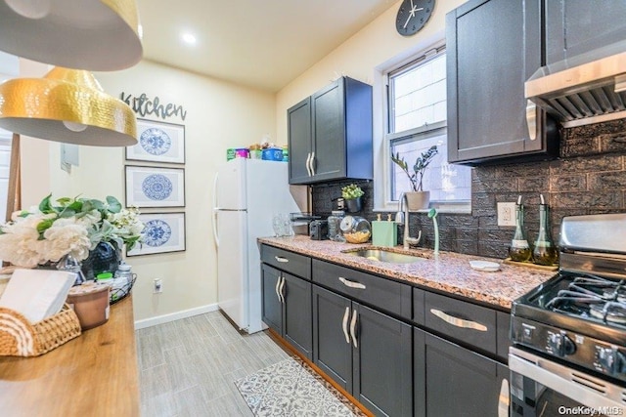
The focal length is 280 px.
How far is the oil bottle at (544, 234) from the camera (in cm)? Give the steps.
Opposite edges: (542, 193), (541, 265)
True span ~ 33.9 cm
Span in pixels = sqrt((542 - 541)**2 + (265 - 193)**2) = 72 px
Distance = focal length * true span / span in pixels = 280 * 33.9 / 72 = 131.8 cm
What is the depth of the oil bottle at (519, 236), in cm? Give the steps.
Opposite edges: (519, 195), (519, 262)
True span ~ 33.5 cm
Span in pixels = 262 - 195 = 67 px
Distance = focal length * true span / span in pixels = 280 * 33.5 / 67 = 140.0 cm
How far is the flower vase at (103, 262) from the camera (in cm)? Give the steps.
Opposite edges: (81, 262), (120, 262)
True span ~ 17.6 cm
Span in pixels = 120 - 81 = 39 px
Distance = focal length * true span / span in pixels = 280 * 17.6 / 39 = 126.4 cm
